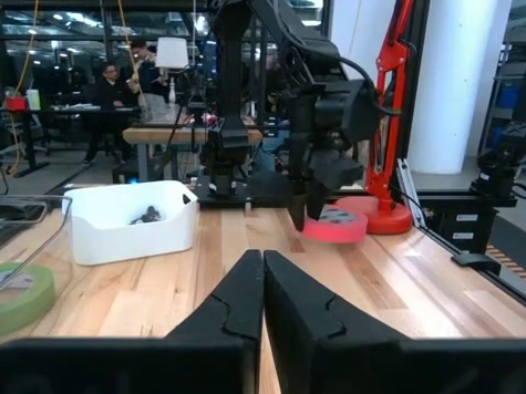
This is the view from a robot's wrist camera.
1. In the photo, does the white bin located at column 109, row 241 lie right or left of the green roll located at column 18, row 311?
right
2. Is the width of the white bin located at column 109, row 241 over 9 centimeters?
yes
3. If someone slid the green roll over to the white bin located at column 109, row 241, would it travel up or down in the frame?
up
